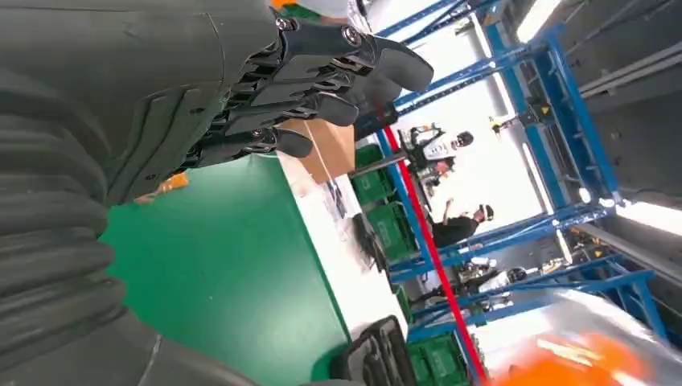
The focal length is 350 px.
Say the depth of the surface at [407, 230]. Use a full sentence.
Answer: Along the camera's viewing axis, the surface at [407, 230] is 225 cm out.
